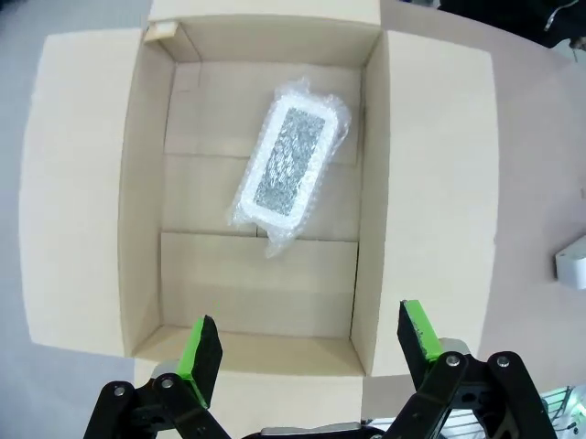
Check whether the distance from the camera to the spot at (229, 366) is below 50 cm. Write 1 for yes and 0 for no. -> 1
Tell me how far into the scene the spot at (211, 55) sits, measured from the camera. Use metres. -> The distance from the camera to the spot at (211, 55) is 0.365 m.
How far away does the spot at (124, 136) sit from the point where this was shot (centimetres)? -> The camera is separated from the spot at (124, 136) by 28.8 cm.
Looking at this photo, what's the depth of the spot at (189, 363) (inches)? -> From where the picture was taken, the spot at (189, 363) is about 4.1 in away.
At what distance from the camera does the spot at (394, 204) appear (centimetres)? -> The spot at (394, 204) lies at roughly 29.0 cm from the camera.
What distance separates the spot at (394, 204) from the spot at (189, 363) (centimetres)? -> The spot at (394, 204) and the spot at (189, 363) are 23.4 cm apart.
